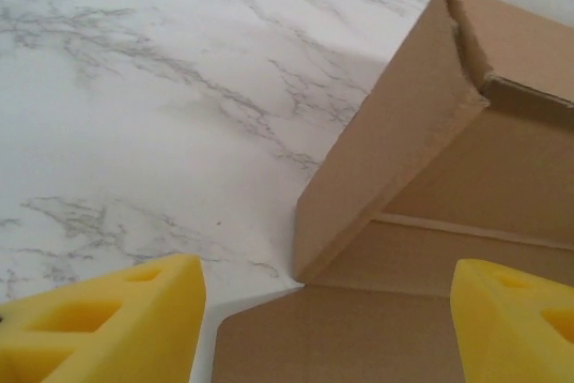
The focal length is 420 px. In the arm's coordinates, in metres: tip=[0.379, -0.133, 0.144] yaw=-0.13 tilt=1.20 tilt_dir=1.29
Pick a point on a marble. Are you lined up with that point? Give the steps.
Marble: pixel (183, 57)
Going straight down, the gripper lands at: (228, 374)
Error right in the image ≈ -0.062 m
Error up in the image ≈ 0.196 m
Image right, in the arm's axes = (cos(yaw), sin(yaw)) = (cos(-0.13), sin(-0.13)) = (0.992, -0.130)
Image up, in the arm's axes = (-sin(yaw), cos(yaw)) = (0.130, 0.992)
Move = error right × image right + error up × image up = -0.062 × (0.992, -0.130) + 0.196 × (0.130, 0.992) = (-0.036, 0.202) m
Goal = tip + move = (0.379, -0.133) + (-0.036, 0.202) = (0.343, 0.069) m
Length of the move = √((-0.036)² + 0.202²) = 0.205 m
Lined up (within 0.02 m)? 0.205 ≥ 0.02, so no
